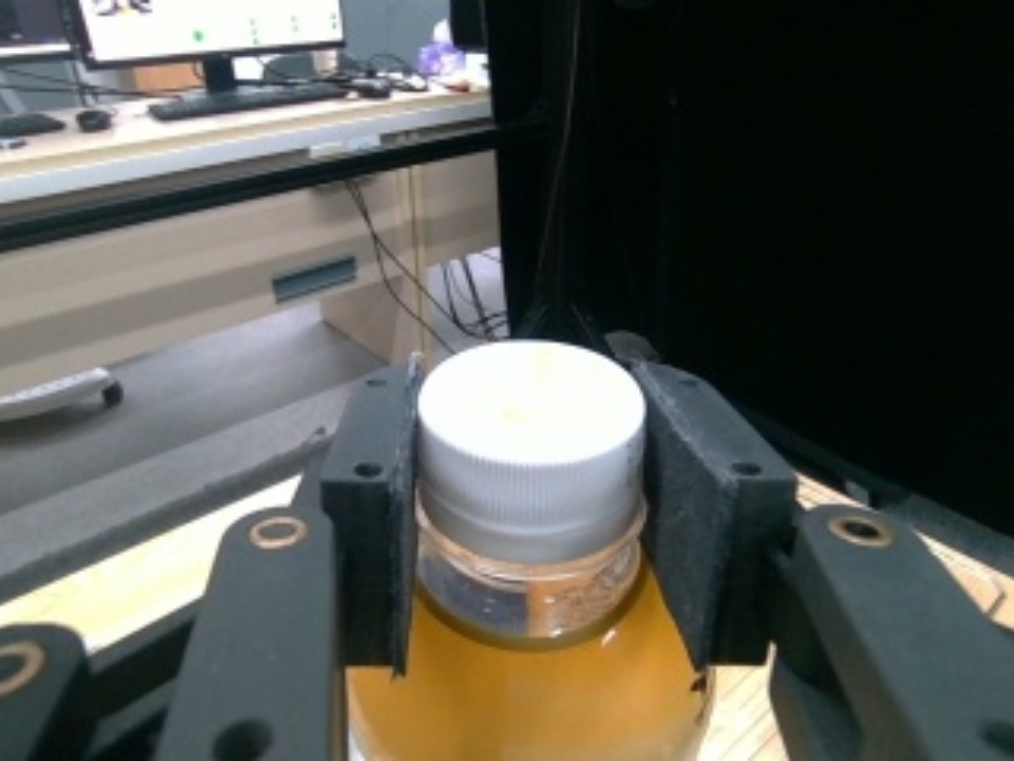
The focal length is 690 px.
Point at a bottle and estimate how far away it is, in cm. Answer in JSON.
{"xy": [552, 676], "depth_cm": 7.9}
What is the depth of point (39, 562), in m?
1.347
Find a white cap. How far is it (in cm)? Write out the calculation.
Location: (530, 445)
Endpoints: (419, 451), (641, 451)
Span in pixels = 641 - 419 = 222 px
Actual span: about 2.6 cm
Distance from the camera = focal length * actual span / span in pixels = 690 * 2.6 / 222 = 8.1 cm
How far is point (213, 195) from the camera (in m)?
1.070
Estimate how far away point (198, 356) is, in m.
2.078
